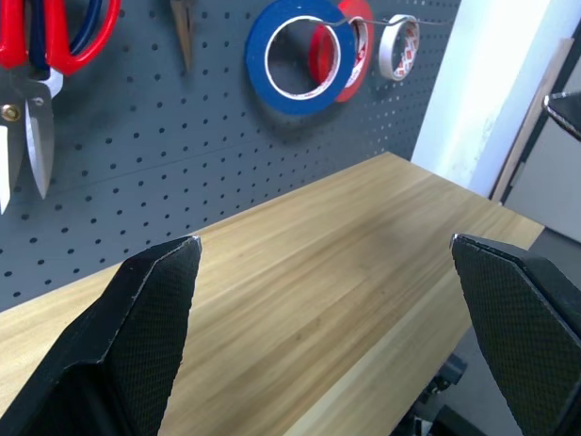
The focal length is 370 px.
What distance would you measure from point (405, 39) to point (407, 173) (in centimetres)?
21.1

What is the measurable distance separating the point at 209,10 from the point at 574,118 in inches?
10.89

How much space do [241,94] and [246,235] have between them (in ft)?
0.524

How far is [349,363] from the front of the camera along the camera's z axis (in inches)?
12.67

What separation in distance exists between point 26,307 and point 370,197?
431 mm

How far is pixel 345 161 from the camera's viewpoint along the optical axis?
60.7cm

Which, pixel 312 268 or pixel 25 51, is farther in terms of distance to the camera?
pixel 312 268

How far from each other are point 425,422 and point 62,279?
84.5 cm

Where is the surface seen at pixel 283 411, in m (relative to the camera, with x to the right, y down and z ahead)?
(-0.005, 0.148, 0.283)

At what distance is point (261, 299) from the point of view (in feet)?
1.203

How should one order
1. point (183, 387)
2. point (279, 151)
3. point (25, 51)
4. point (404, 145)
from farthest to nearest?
point (404, 145)
point (279, 151)
point (183, 387)
point (25, 51)

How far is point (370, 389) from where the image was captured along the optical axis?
30.5 cm

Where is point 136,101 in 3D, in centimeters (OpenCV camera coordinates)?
(-12.9, -9.7, 30.7)

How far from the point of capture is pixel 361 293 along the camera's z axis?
39.1cm

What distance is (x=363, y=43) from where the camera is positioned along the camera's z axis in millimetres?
444

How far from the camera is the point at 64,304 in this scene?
331 millimetres

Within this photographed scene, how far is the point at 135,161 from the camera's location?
13.31 inches

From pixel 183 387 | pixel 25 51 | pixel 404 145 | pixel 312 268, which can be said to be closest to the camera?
pixel 25 51

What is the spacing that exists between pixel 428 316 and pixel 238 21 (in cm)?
34.0

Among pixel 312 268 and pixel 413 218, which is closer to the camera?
pixel 312 268

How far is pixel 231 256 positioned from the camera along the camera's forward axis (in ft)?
1.337

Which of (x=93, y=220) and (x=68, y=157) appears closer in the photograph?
(x=68, y=157)

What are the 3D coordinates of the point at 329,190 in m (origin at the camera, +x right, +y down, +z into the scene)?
(0.056, -0.040, 0.546)
